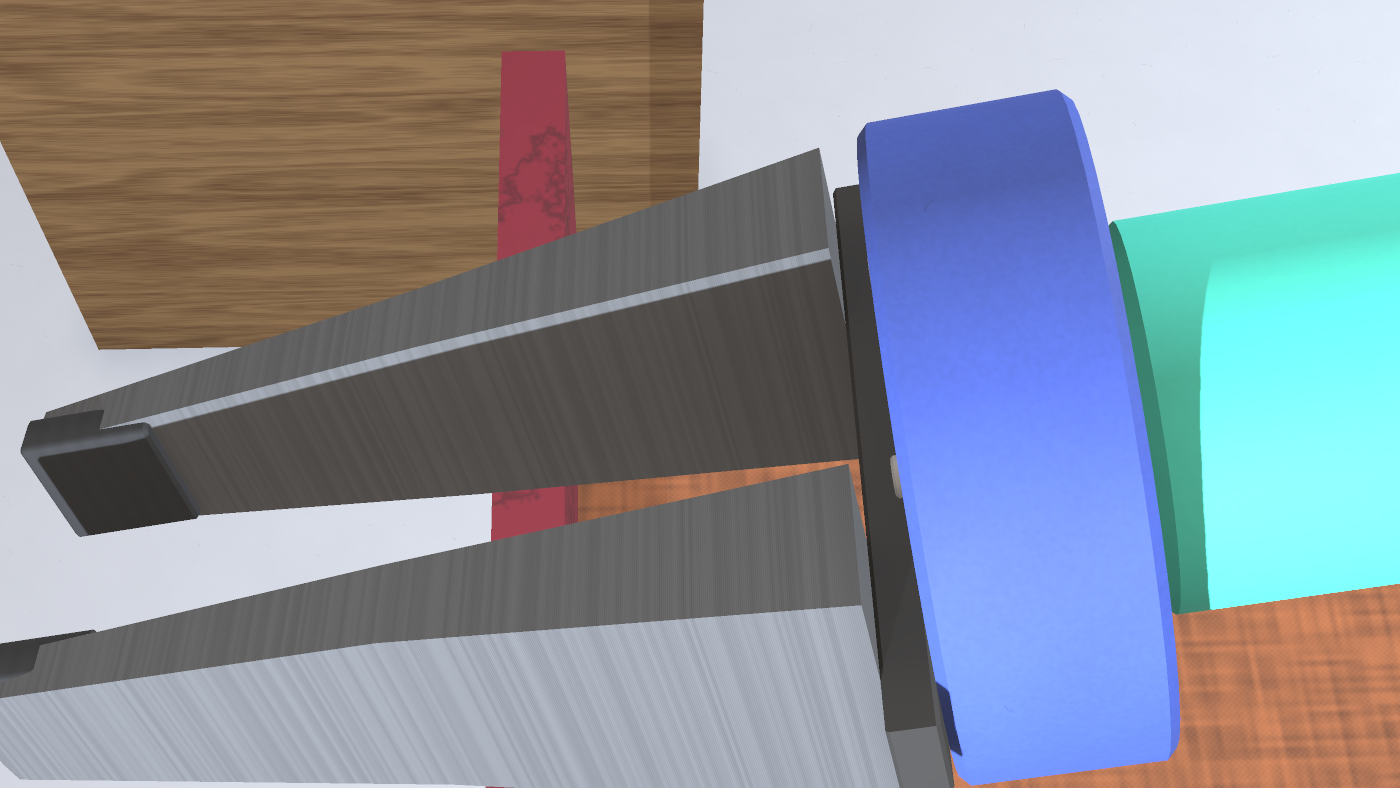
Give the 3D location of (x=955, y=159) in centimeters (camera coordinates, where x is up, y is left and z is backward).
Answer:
(2.6, -2.9, -21.8)

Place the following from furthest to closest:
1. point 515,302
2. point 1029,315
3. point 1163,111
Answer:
point 1163,111, point 515,302, point 1029,315

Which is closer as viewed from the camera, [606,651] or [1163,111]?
[606,651]

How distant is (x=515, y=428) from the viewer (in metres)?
0.267

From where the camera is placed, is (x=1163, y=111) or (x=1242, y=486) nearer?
(x=1242, y=486)

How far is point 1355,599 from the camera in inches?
25.42

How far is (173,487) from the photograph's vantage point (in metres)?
0.272

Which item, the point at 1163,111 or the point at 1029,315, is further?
the point at 1163,111

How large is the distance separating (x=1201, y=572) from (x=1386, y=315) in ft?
0.116

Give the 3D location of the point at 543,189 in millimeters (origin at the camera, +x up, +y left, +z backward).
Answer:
(62, 47, -591)

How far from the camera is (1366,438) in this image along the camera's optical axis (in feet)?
0.702

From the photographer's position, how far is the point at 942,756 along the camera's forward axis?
0.212 meters

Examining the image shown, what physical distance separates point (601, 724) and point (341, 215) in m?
1.313

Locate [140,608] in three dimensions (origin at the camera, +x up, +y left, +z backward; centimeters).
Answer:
(-16.9, 44.1, -154.3)

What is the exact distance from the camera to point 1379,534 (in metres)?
0.220

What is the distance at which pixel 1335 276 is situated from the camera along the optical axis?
217 millimetres

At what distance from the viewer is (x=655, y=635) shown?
0.214 m

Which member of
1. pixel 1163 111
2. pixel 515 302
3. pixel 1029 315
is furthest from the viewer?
pixel 1163 111

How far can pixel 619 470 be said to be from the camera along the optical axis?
273mm

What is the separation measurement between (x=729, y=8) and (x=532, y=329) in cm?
165.3

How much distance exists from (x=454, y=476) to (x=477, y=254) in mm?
1294

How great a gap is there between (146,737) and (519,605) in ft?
0.181

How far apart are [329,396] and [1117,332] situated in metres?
0.111
